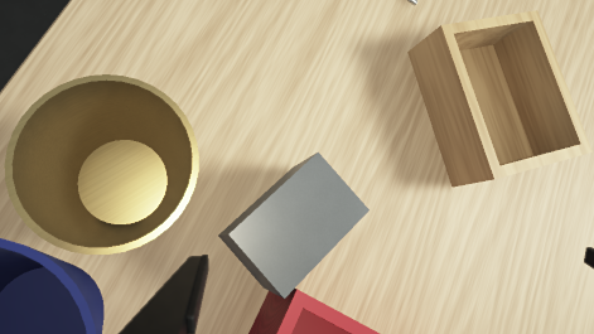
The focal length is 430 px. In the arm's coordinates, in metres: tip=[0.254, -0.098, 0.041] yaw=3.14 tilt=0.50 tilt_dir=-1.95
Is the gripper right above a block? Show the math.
Block: pixel (294, 224)
Where the gripper would land: (280, 248)
Offset right in the picture ≈ 0.009 m
Offset up in the picture ≈ 0.012 m
Picture right, in the arm's axes = (cos(yaw), sin(yaw)) = (cos(3.14), sin(3.14)) = (-1.000, 0.002)
Picture up, in the arm's axes = (-sin(yaw), cos(yaw)) = (-0.002, -1.000)
Move = offset right × picture right + offset up × picture up = 0.009 × (-1.000, 0.002) + 0.012 × (-0.002, -1.000) = (-0.009, -0.012) m
New position = tip + move = (0.254, -0.098) + (-0.009, -0.012) = (0.245, -0.110) m
Length of the move = √((-0.009)² + (-0.012)²) = 0.015 m
Lined up (within 0.02 m)? 0.015 < 0.02, so yes
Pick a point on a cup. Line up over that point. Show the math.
Cup: pixel (101, 164)
Where the gripper would land: (280, 248)
Offset right in the picture ≈ -0.099 m
Offset up in the picture ≈ 0.052 m
Picture right, in the arm's axes = (cos(yaw), sin(yaw)) = (cos(3.14), sin(3.14)) = (-1.000, 0.002)
Picture up, in the arm's axes = (-sin(yaw), cos(yaw)) = (-0.002, -1.000)
Move = offset right × picture right + offset up × picture up = -0.099 × (-1.000, 0.002) + 0.052 × (-0.002, -1.000) = (0.099, -0.052) m
New position = tip + move = (0.254, -0.098) + (0.099, -0.052) = (0.353, -0.150) m
Length of the move = √(0.099² + (-0.052)²) = 0.112 m
Lined up to begin with (within 0.02 m)? 0.112 ≥ 0.02, so no
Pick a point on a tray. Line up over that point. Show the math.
Tray: pixel (505, 96)
Where the gripper would land: (280, 248)
Offset right in the picture ≈ 0.202 m
Offset up in the picture ≈ 0.112 m
Picture right, in the arm's axes = (cos(yaw), sin(yaw)) = (cos(3.14), sin(3.14)) = (-1.000, 0.002)
Picture up, in the arm's axes = (-sin(yaw), cos(yaw)) = (-0.002, -1.000)
Move = offset right × picture right + offset up × picture up = 0.202 × (-1.000, 0.002) + 0.112 × (-0.002, -1.000) = (-0.202, -0.112) m
New position = tip + move = (0.254, -0.098) + (-0.202, -0.112) = (0.052, -0.210) m
Length of the move = √((-0.202)² + (-0.112)²) = 0.231 m
Lined up to begin with (within 0.02 m)? 0.231 ≥ 0.02, so no
